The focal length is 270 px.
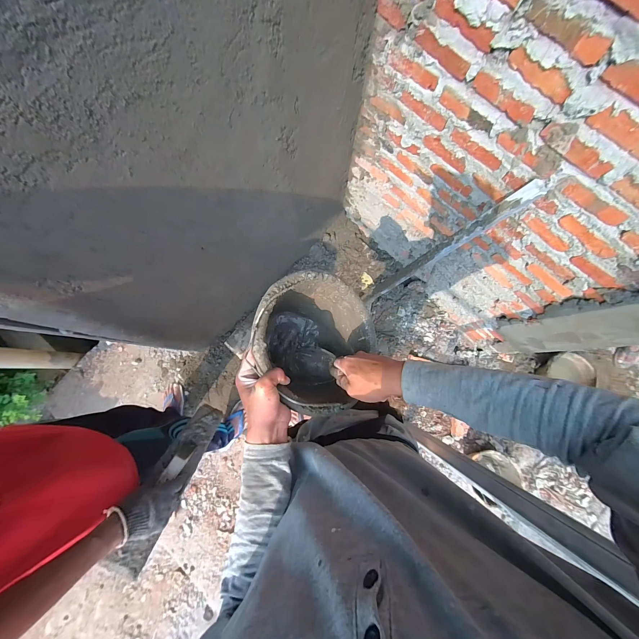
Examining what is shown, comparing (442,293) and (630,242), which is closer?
(630,242)

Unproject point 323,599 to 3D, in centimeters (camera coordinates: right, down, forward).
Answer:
(0.3, 20.2, 19.4)

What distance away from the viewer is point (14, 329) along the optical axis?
55.5 cm

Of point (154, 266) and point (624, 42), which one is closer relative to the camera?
point (624, 42)

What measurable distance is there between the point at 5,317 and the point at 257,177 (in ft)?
2.083

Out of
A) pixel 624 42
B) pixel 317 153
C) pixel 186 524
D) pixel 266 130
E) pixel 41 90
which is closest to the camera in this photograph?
pixel 41 90

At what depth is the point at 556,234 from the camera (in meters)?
0.733

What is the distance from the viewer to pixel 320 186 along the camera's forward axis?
3.544 feet

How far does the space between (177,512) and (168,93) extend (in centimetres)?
161.8

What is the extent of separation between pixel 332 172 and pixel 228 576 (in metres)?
1.168

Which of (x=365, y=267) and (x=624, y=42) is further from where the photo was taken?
(x=365, y=267)

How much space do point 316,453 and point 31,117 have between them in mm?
598

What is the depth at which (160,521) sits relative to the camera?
59.8 cm

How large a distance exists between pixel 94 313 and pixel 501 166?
1.112 m

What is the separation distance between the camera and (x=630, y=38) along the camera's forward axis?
1.386 feet

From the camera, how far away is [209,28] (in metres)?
0.432

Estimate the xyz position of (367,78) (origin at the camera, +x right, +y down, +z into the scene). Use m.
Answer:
(0.141, -0.706, 0.786)

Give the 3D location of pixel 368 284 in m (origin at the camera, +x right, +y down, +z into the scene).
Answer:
(0.269, -0.195, 1.479)

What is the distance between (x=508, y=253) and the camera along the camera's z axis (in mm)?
901

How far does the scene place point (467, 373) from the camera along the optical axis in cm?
32.4

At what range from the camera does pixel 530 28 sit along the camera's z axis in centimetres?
48.9

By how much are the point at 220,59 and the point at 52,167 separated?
0.335m

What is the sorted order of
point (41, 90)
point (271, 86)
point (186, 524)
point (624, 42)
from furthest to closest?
1. point (186, 524)
2. point (271, 86)
3. point (624, 42)
4. point (41, 90)
